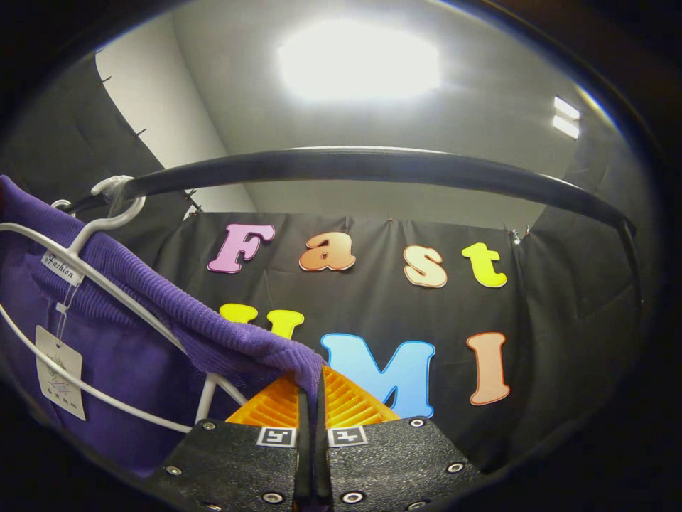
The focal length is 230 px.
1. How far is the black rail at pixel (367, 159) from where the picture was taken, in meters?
Approximately 0.093 meters.
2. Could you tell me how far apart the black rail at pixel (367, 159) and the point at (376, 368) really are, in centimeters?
Approximately 60.5 centimeters.
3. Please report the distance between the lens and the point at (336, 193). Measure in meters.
Approximately 2.436 meters.
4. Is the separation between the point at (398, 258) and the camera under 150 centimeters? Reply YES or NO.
YES.
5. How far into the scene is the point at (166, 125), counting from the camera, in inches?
Approximately 46.7 inches.
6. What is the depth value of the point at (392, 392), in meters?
Approximately 0.487 meters.
